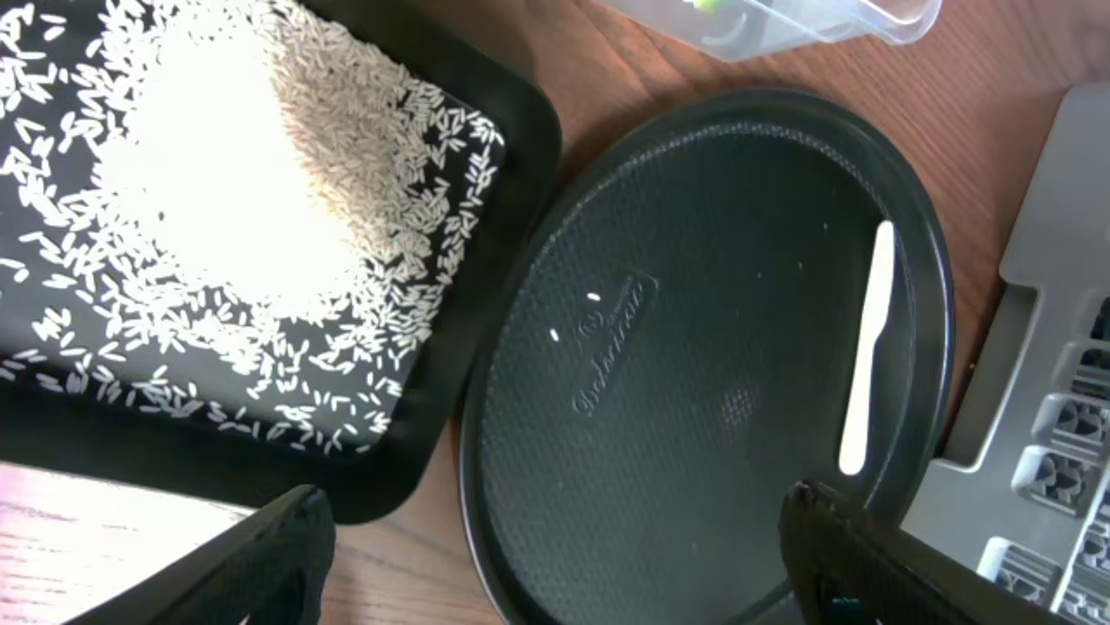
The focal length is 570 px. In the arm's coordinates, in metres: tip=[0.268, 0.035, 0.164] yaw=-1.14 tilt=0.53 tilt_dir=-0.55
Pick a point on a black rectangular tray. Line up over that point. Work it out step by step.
Black rectangular tray: at (71, 434)
Where the gripper would land: (384, 327)
Gap right in the image ≈ -0.112 m
Gap up in the image ≈ -0.028 m
Image right, in the arm's axes = (cos(yaw), sin(yaw)) = (cos(-1.14), sin(-1.14)) = (0.418, -0.909)
Image up, in the arm's axes = (-sin(yaw), cos(yaw)) = (0.909, 0.418)
Move = gap right * image right + gap up * image up = -0.112 * (0.418, -0.909) + (-0.028) * (0.909, 0.418) = (-0.072, 0.090) m
Goal = tip + move = (0.268, 0.035) + (-0.072, 0.090) = (0.196, 0.125) m
Length of the move = sqrt((-0.072)^2 + 0.090^2) = 0.115 m
Already lined up (within 0.02 m)? 0.115 >= 0.02, so no
